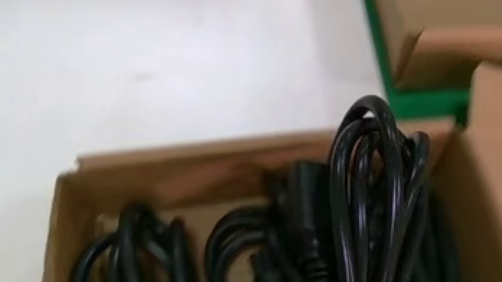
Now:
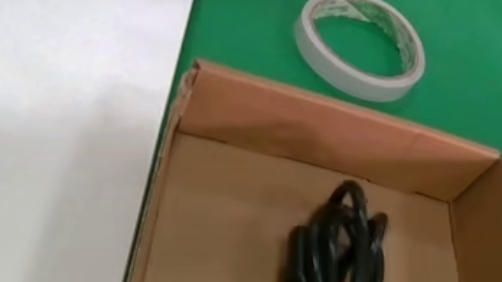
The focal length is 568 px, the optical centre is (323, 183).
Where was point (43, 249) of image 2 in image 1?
out of view
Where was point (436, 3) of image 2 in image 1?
out of view
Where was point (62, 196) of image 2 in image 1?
out of view
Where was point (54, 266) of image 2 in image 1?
out of view
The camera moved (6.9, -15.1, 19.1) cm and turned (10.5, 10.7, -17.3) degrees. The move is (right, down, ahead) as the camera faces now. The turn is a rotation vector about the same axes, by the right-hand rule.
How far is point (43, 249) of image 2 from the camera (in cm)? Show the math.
In image 1: out of view, so can't triangulate
Estimated depth ~ 23.5 cm
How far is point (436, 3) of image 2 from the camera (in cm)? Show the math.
In image 1: out of view, so can't triangulate
Estimated depth ~ 46.6 cm
